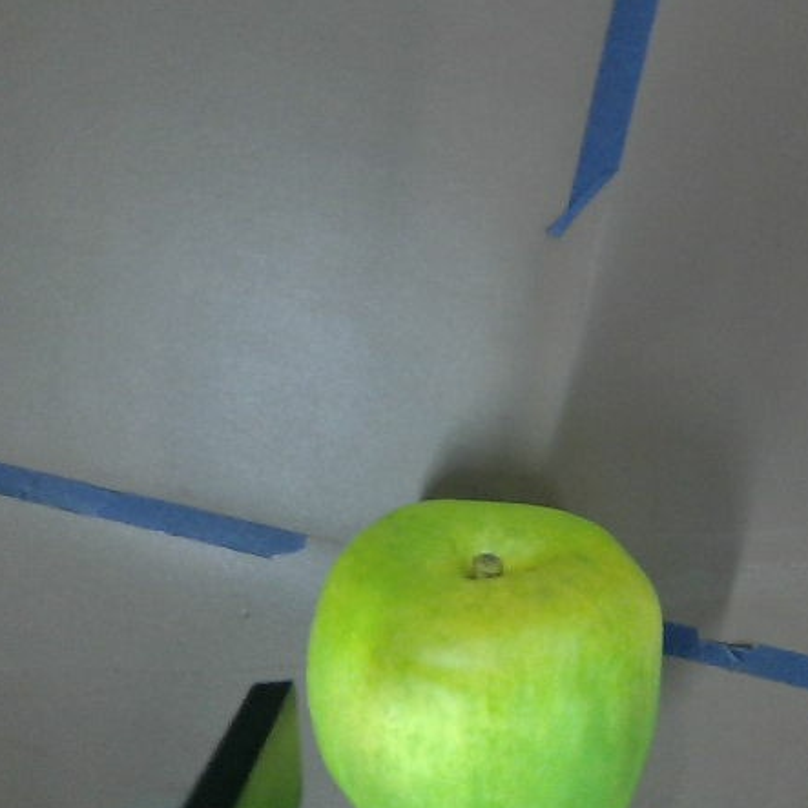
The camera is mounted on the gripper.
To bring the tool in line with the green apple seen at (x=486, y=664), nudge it left.
